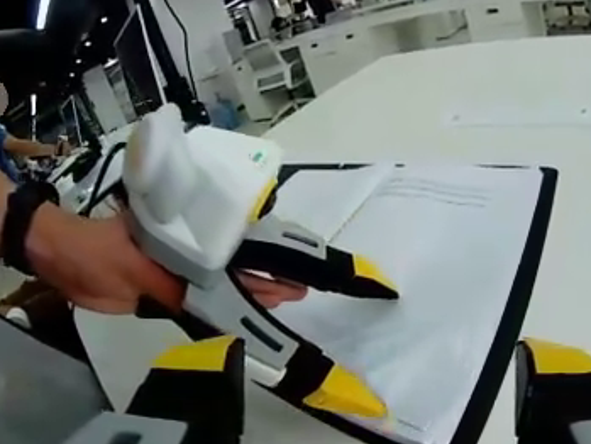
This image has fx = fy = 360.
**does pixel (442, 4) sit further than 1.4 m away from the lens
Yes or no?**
Yes.

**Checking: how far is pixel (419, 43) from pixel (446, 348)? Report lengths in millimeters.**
About 3381 mm, straight-line.

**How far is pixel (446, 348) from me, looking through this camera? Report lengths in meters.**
Looks like 0.210 m.

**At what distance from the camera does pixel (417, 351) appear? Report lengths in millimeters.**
220 mm from the camera.

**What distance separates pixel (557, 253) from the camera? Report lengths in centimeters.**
Somewhere near 23.1 cm.

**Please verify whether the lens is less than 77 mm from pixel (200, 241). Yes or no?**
No.

